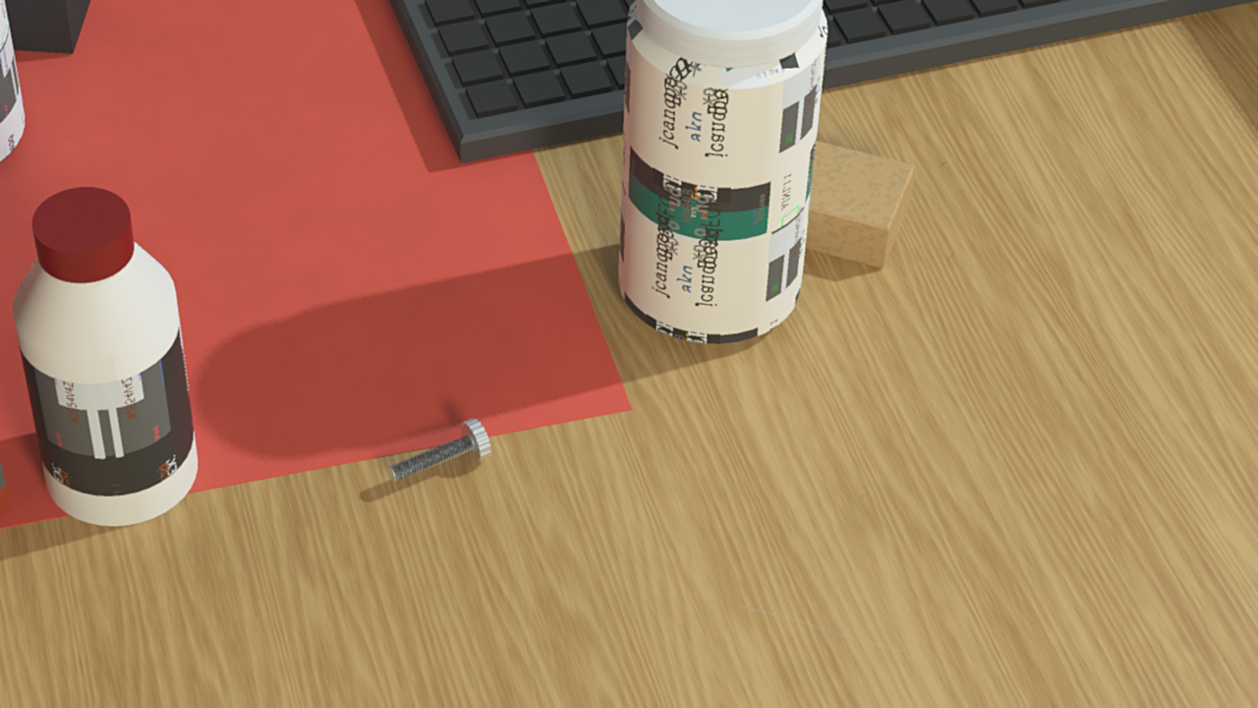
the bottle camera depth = 834 millimeters.
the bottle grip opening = 50 millimeters.
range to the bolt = 903 millimeters.
